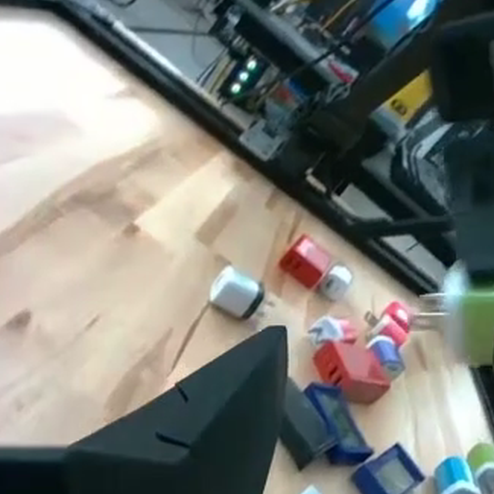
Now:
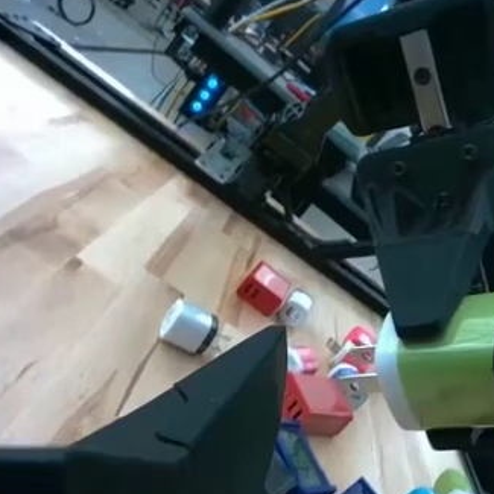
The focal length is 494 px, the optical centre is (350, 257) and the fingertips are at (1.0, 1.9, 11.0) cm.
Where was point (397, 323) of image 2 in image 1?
[470, 267]
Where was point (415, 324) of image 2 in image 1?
[486, 269]
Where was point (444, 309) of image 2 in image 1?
out of view
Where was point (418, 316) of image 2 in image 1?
[487, 264]
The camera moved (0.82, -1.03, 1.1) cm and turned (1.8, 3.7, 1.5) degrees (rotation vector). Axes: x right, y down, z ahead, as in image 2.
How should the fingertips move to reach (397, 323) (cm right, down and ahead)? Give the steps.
Same point in image 1: (470, 267)
Lens distortion: small
Without the rotation = (470, 267) rotated by (-1.8, -3.7, -1.5) degrees = (437, 280)
Shift in y = 280 - 323 = -43 px
Pixels from centre = 280 - 257 = 23 px
Depth = (focal length * move down - pixels from centre * move ahead) / shift = (494 * (-1.03) - 23 * 1.1) / (-43) = (-508.82 - 25.3) / (-43) = -534.12 / (-43) = 12.4 cm
Right of the camera = (x - centre x) * depth / focal length = (397 - 350) * 12.4 / 494 = 1.2 cm
Down from the camera = (y - centre y) * depth / focal length = (323 - 257) * 12.4 / 494 = 1.7 cm
Offset = (right, down, depth) - fingertips = (1.2, 1.7, 12.4) - (1.0, 1.9, 11.0) = (0.2, -0.2, 1.4) cm
Would closing now pinch that exact spot? maybe
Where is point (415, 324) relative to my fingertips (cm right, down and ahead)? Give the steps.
Same point in image 1: (486, 269)
Lens distortion: small
Without the rotation = (486, 269) rotated by (-1.8, -3.7, -1.5) degrees = (453, 281)
Shift in y = 281 - 324 = -43 px
Pixels from centre = 281 - 257 = 24 px
Depth = (focal length * move down - pixels from centre * move ahead) / shift = (494 * (-1.03) - 24 * 1.1) / (-43) = (-508.82 - 26.4) / (-43) = -535.22 / (-43) = 12.4 cm
Right of the camera = (x - centre x) * depth / focal length = (415 - 350) * 12.4 / 494 = 1.6 cm
Down from the camera = (y - centre y) * depth / focal length = (324 - 257) * 12.4 / 494 = 1.7 cm
Offset = (right, down, depth) - fingertips = (1.6, 1.7, 12.4) - (1.0, 1.9, 11.0) = (0.6, -0.2, 1.4) cm
Would closing now pinch that exact spot? maybe
